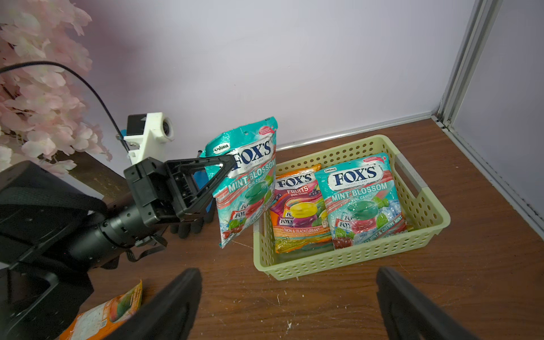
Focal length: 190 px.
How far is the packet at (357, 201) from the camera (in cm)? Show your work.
Physical size ~ 12.9 cm
Endpoints: (327, 209), (396, 191)
Apparent size = sqrt((396 - 327)**2 + (209 - 191)**2) = 71 px
Distance from the camera = focal length * physical size / apparent size = 190 * 12.9 / 71 = 34.5 cm
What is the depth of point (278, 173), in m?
0.449
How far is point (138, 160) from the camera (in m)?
0.243
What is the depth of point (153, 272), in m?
0.449
